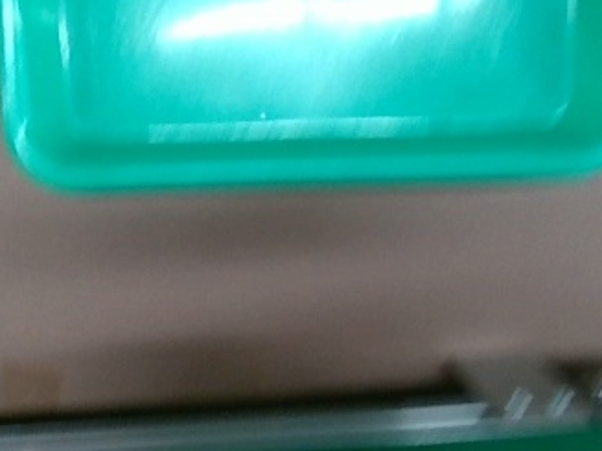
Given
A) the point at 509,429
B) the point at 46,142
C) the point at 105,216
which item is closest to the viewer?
the point at 509,429

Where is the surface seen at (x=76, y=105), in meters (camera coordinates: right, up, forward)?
(-0.097, 0.052, 0.299)

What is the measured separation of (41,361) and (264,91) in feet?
0.521

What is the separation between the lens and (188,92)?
0.300m

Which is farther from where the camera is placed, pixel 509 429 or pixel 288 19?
pixel 288 19

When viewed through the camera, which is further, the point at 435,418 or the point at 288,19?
the point at 288,19

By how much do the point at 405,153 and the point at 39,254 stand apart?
165 millimetres

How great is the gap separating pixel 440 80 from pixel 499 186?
0.052 metres

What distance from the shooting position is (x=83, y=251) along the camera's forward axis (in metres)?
0.310

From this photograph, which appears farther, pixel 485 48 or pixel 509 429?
pixel 485 48

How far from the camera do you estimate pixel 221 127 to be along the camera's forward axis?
0.302 metres

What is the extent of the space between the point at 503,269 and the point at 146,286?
6.13 inches

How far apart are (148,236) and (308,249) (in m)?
0.070

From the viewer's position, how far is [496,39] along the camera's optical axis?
0.300 meters

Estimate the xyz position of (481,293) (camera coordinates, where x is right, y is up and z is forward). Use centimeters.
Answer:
(7.7, -2.9, 31.7)

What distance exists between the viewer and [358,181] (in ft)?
0.933

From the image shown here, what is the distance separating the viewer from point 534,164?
0.284 meters

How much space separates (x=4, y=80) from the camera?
10.82 inches

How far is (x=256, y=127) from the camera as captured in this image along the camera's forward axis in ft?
0.993

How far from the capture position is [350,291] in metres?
0.315

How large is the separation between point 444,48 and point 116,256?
16.6 centimetres

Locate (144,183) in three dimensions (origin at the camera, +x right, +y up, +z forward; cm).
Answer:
(-6.3, 1.7, 28.3)

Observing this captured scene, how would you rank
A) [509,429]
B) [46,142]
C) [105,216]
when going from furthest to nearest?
[105,216] > [46,142] > [509,429]
